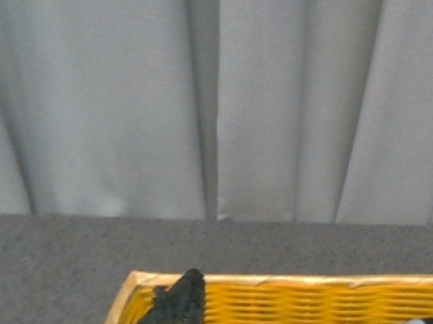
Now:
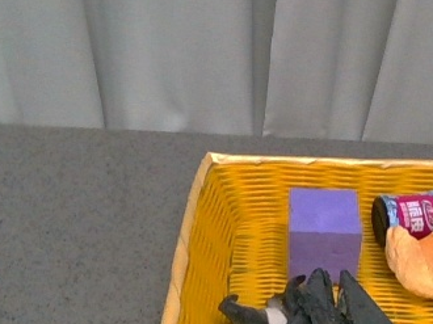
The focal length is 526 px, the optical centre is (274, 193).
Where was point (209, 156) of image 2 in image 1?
[132, 277]
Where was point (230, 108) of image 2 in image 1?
[175, 191]
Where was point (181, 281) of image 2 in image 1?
out of view
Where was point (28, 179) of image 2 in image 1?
out of view
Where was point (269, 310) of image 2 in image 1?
out of view
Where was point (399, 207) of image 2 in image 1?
out of view
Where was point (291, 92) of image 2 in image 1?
[247, 174]
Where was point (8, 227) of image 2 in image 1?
out of view
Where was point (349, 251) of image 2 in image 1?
out of view
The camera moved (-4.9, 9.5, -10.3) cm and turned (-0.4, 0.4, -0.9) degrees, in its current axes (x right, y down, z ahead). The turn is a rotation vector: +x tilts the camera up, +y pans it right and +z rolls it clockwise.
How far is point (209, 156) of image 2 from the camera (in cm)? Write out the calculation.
Same point in image 1: (132, 277)
Lens distortion: small
Corrected for the turn = (132, 277) rotated by (0.4, -0.4, 0.9) degrees = (127, 271)
Shift in y = 271 - 156 = 115 px
Pixels from centre = 271 - 193 = 78 px
Depth = (focal length * move down - pixels from centre * move ahead) / shift = (526 * 9.5 - 78 * (-10.3)) / 115 = (4997 - (-803.4)) / 115 = 5800.4 / 115 = 50.4 cm
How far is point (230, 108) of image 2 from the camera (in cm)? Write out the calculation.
Same point in image 1: (175, 191)
Lens distortion: small
Corrected for the turn = (175, 191) rotated by (0.4, -0.4, 0.9) degrees = (171, 186)
Shift in y = 186 - 108 = 78 px
Pixels from centre = 186 - 193 = -7 px
Depth = (focal length * move down - pixels from centre * move ahead) / shift = (526 * 9.5 - (-7) * (-10.3)) / 78 = (4997 - 72.1) / 78 = 4924.9 / 78 = 63.1 cm
